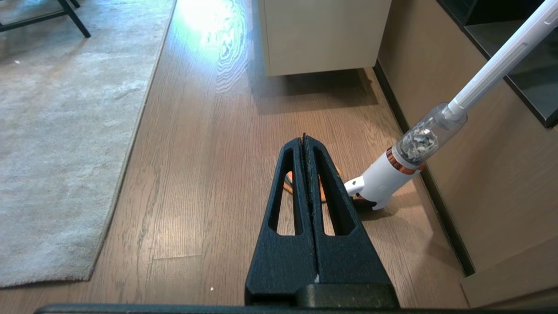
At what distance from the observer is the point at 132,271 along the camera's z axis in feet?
2.312

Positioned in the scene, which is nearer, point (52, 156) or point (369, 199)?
point (369, 199)

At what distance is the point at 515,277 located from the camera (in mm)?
490

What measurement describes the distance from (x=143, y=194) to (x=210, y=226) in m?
0.241

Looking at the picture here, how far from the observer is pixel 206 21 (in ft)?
4.660

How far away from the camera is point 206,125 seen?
990 mm

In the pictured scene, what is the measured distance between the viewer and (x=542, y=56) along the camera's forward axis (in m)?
0.503

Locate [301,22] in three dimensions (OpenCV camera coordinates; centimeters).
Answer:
(6.8, -39.7, 81.9)

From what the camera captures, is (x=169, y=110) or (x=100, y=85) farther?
(x=100, y=85)

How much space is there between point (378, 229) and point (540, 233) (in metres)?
0.330

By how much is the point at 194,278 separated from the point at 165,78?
2.707 ft

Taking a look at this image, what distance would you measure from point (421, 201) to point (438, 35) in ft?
1.436

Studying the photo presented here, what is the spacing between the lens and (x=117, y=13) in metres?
1.509

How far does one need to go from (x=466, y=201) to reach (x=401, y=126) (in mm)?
347

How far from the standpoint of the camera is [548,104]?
17.37 inches

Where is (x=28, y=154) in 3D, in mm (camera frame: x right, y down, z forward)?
(-847, -11, 945)

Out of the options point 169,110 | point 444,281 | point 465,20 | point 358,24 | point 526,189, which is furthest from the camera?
point 169,110

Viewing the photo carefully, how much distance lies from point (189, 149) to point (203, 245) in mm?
336

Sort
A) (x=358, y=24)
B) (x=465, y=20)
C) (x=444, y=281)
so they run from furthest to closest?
(x=358, y=24) → (x=444, y=281) → (x=465, y=20)

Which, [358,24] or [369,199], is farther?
[358,24]

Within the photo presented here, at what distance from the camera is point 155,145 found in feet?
3.102

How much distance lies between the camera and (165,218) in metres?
0.787

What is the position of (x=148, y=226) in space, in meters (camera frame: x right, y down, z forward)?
(-0.362, 0.192, 0.776)
